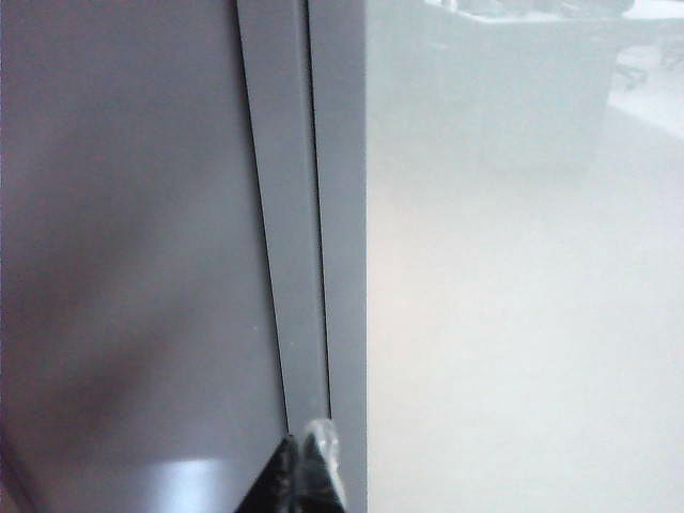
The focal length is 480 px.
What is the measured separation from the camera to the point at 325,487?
3.07 inches

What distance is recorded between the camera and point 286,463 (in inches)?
3.35

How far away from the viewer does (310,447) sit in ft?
0.292
